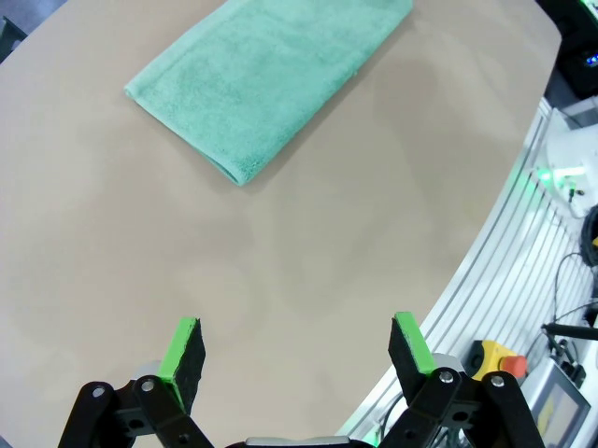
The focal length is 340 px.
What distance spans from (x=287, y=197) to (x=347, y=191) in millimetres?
63

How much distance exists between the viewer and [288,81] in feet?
1.11

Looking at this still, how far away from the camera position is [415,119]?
37.5 centimetres

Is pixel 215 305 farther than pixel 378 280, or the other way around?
pixel 378 280

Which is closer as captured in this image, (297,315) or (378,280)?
(297,315)

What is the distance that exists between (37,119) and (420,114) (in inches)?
17.32

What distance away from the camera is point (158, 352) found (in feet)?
0.95

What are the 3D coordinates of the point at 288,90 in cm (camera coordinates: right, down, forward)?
(-1.0, -14.8, 33.9)

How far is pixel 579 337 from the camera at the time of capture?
1.430 feet

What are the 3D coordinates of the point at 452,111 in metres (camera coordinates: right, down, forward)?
(0.201, -0.154, 0.392)

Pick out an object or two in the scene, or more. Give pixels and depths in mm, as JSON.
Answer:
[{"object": "towel", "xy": [270, 76], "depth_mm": 335}]

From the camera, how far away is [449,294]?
0.52 meters

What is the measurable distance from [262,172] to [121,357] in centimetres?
22.9

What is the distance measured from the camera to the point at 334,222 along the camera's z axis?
341 millimetres

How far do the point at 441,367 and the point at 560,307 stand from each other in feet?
2.50

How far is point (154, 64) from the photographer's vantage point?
0.31 m

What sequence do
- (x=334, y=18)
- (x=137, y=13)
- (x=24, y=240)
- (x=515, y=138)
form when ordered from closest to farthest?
1. (x=24, y=240)
2. (x=137, y=13)
3. (x=334, y=18)
4. (x=515, y=138)

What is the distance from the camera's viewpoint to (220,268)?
1.019 ft
